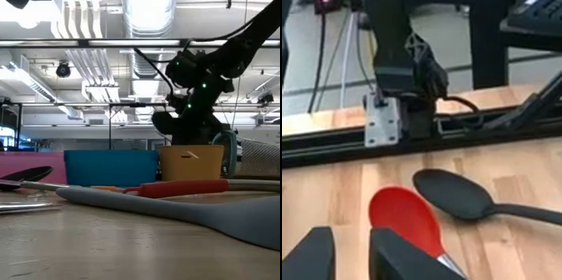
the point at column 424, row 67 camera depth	711 mm.
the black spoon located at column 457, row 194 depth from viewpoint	649 mm.
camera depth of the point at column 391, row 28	649 mm.
